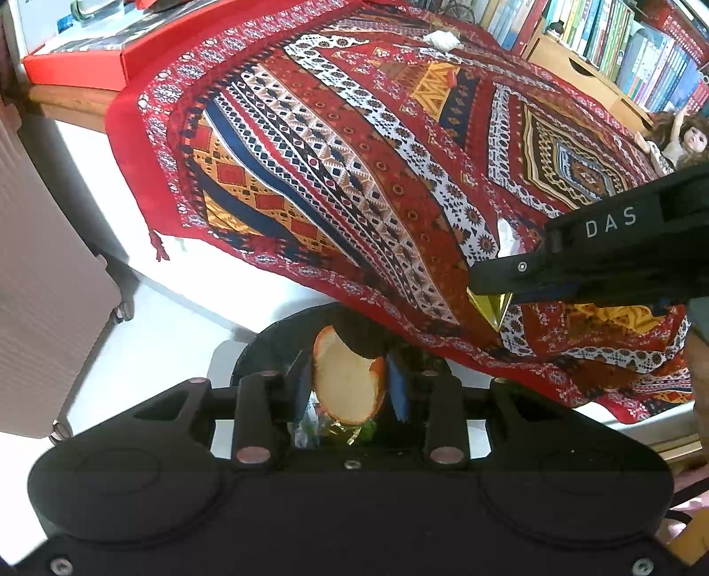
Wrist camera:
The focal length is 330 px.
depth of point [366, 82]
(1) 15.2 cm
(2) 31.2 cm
2
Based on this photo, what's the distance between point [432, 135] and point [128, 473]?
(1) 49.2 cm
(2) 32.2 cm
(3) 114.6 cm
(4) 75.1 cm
2
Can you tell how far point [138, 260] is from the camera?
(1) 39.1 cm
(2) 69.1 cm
2
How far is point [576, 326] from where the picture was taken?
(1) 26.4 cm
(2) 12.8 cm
1
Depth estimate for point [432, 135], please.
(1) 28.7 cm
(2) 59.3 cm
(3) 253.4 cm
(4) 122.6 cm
1
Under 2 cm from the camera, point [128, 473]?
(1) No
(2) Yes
1
